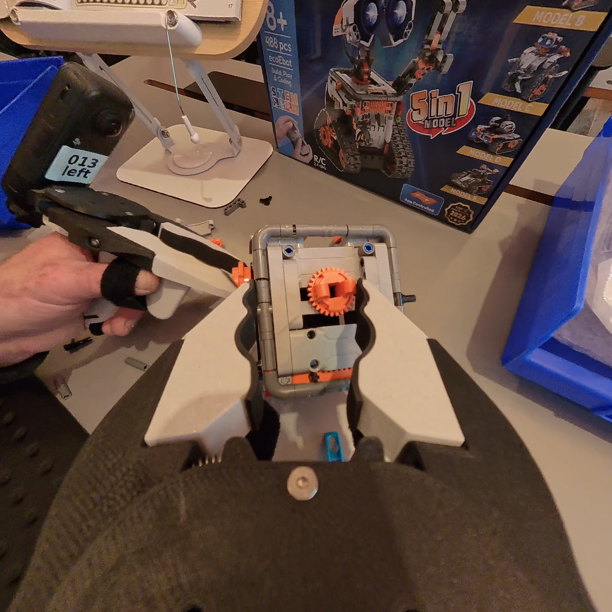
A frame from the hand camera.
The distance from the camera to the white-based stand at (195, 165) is 15.9 in.
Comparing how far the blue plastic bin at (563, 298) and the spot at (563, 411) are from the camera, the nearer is the blue plastic bin at (563, 298).
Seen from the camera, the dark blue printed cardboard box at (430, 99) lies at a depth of 9.4 in.
